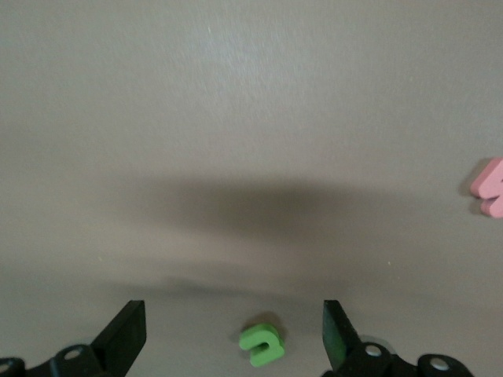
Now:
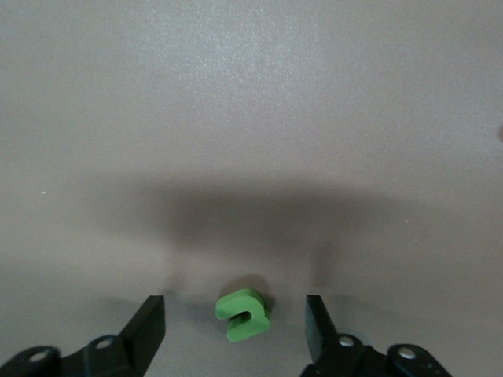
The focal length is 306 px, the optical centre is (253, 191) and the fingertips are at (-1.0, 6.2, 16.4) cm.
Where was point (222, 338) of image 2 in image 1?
[246, 364]
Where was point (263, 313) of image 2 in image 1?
[278, 343]
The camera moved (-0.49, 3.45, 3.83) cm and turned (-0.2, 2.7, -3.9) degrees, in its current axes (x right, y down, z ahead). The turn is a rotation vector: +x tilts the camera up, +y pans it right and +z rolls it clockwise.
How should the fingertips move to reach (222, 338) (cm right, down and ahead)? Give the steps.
Same point in image 1: (246, 364)
Lens distortion: small
With the camera's turn undone = (246, 364) rotated by (0.2, -2.7, 3.9) degrees = (220, 362)
Disparity in y = 362 − 338 = 24 px
Pixels from centre = 362 − 191 = 171 px
Depth = (focal length × move down − pixels from centre × move ahead) ÷ disparity = (306 × 3.45 − 171 × 3.83) ÷ 24 = (1055.7 − 654.93) ÷ 24 = 400.77 ÷ 24 = 16.7 cm
Right of the camera = (x − centre x) × depth ÷ focal length = (222 − 253) × 16.7 ÷ 306 = -1.7 cm
Down from the camera = (y − centre y) × depth ÷ focal length = (338 − 191) × 16.7 ÷ 306 = 8.0 cm
From the fingertips = (right, down, depth) − fingertips = (-1.7, 8.0, 16.7) − (-1.0, 6.2, 16.4) = (-0.7, 1.8, 0.3) cm
Between the fingers? no
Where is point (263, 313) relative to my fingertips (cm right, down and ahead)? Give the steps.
Same point in image 1: (278, 343)
Lens distortion: small
With the camera's turn undone = (278, 343) rotated by (0.2, -2.7, 3.9) degrees = (253, 342)
Disparity in y = 342 − 313 = 29 px
Pixels from centre = 342 − 191 = 151 px
Depth = (focal length × move down − pixels from centre × move ahead) ÷ disparity = (306 × 3.45 − 151 × 3.83) ÷ 29 = (1055.7 − 578.33) ÷ 29 = 477.37 ÷ 29 = 16.5 cm
Right of the camera = (x − centre x) × depth ÷ focal length = (263 − 253) × 16.5 ÷ 306 = 0.5 cm
Down from the camera = (y − centre y) × depth ÷ focal length = (313 − 191) × 16.5 ÷ 306 = 6.6 cm
From the fingertips = (right, down, depth) − fingertips = (0.5, 6.6, 16.5) − (-1.0, 6.2, 16.4) = (1.5, 0.4, 0.1) cm
Between the fingers? yes
